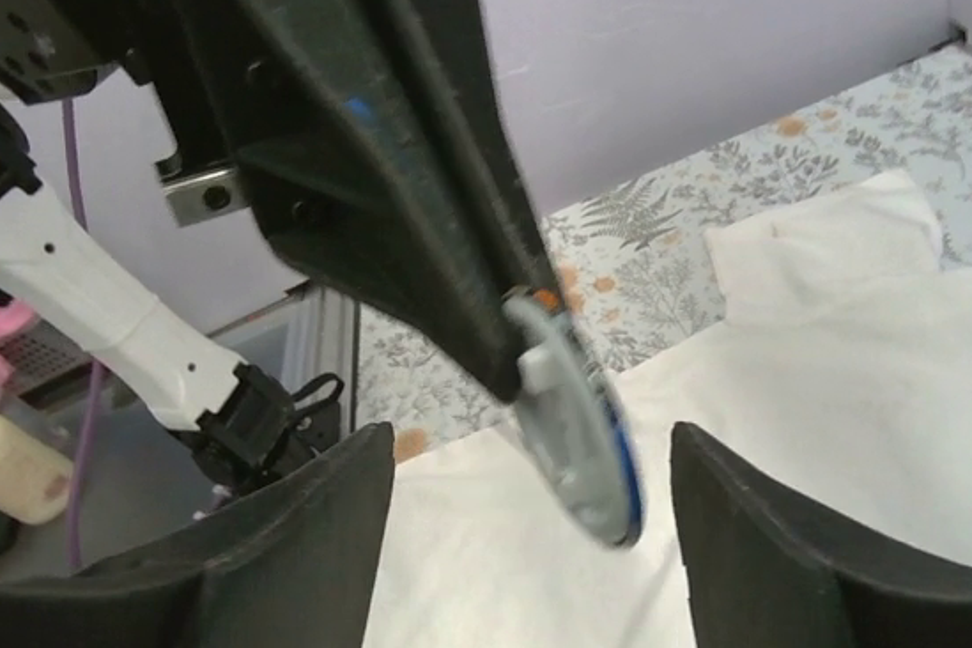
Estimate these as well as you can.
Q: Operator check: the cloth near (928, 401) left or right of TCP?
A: right
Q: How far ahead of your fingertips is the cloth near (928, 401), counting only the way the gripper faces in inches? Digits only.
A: 7.8
